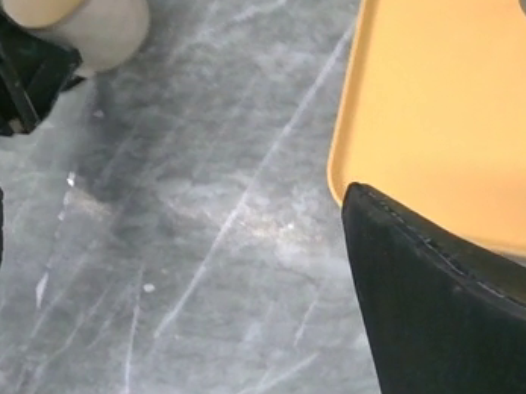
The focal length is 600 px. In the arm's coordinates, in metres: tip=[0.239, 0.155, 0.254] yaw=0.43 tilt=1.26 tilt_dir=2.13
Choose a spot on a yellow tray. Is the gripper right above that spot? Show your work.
Yellow tray: at (520, 138)
Going straight down, the gripper lands at: (339, 286)
Gap right in the picture ≈ 0.115 m
Gap up in the picture ≈ 0.083 m
Picture right, in the arm's axes = (cos(yaw), sin(yaw)) = (cos(0.43), sin(0.43)) = (0.909, 0.417)
Picture up, in the arm's axes = (-sin(yaw), cos(yaw)) = (-0.417, 0.909)
Move = gap right · picture right + gap up · picture up = 0.115 · (0.909, 0.417) + 0.083 · (-0.417, 0.909) = (0.070, 0.123) m
Target = tip + move = (0.239, 0.155) + (0.070, 0.123) = (0.309, 0.278) m
Length of the move = √(0.070² + 0.123²) = 0.142 m
Lined up (within 0.02 m)? 0.142 ≥ 0.02, so no
